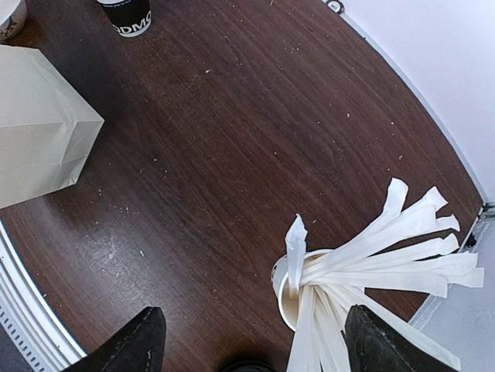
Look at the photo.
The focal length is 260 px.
Question: is the gripper right of the cream paper bag at column 50, row 127
Return a boolean.
Answer: True

Question: i need the depth for the cream paper bag at column 50, row 127
Answer: 8.2 inches

